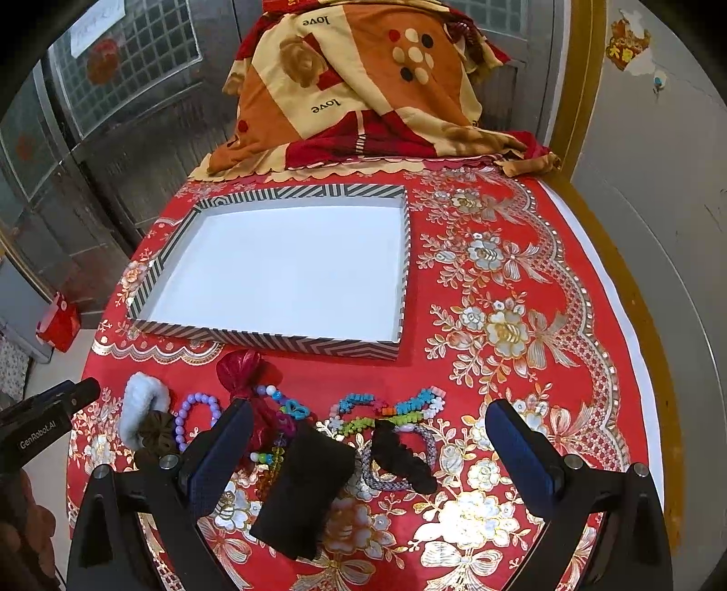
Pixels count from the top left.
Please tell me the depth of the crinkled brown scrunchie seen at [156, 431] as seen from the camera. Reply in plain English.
Depth: 19.9 centimetres.
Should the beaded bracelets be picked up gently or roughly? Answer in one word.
Gently
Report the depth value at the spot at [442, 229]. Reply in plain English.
Looks like 33.8 centimetres.
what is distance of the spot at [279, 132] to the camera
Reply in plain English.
I'd say 45.3 centimetres.
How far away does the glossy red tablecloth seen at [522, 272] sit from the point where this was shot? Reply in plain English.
29.4 centimetres or so.
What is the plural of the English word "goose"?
Geese
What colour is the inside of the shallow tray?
White
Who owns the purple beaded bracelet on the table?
Can't tell from the photo.
